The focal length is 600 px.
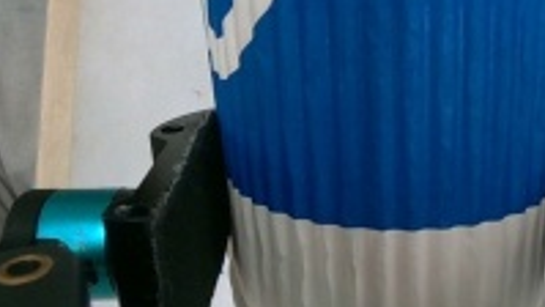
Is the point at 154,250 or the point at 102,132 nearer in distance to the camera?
the point at 154,250

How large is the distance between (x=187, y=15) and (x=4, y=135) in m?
0.145

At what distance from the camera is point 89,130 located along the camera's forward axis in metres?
0.226

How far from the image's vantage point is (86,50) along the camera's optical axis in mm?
235

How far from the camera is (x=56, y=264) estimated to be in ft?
0.239

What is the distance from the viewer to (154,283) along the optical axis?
7.7cm

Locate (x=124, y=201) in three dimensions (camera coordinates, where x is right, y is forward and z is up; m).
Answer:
(-0.019, 0.081, -0.006)

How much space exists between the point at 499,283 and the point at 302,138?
3.6cm

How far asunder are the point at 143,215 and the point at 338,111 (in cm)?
2.8

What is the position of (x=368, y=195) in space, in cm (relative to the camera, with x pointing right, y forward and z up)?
(1.3, 7.9, -0.6)

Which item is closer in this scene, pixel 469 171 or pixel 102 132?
pixel 469 171

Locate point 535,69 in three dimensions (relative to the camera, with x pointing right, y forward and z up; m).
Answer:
(0.035, 0.076, 0.011)

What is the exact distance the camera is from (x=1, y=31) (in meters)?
0.330

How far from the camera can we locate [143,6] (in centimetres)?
24.0

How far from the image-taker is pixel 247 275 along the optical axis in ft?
0.320

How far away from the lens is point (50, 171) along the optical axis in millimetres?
222

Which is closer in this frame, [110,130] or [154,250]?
[154,250]

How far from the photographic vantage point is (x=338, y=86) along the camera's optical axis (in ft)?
0.246

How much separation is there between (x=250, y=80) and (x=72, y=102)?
16.4cm

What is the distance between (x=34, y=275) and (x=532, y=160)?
0.218 ft
